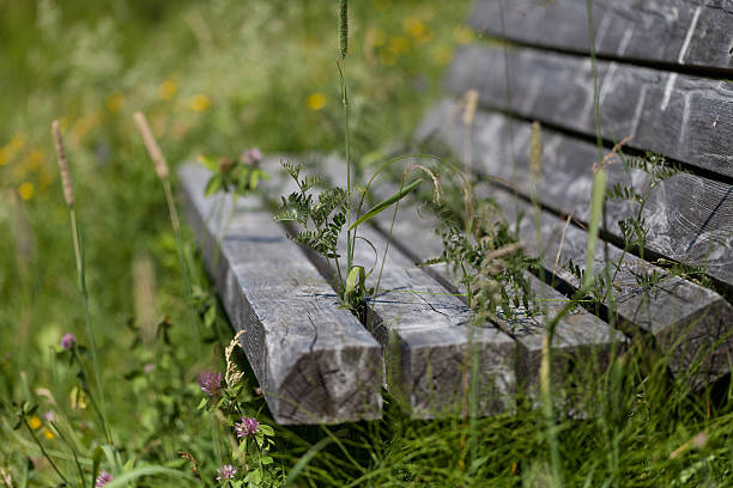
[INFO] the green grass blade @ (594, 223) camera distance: 87.9 centimetres
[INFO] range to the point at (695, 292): 102.4 centimetres
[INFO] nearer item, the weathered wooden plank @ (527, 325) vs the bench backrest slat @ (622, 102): The weathered wooden plank
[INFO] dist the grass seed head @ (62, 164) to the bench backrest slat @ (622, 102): 65.2 centimetres
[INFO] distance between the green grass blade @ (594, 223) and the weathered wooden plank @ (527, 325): 16.9 centimetres
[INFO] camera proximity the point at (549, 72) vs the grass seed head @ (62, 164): The grass seed head @ (62, 164)
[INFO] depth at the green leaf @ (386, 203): 104.4 centimetres
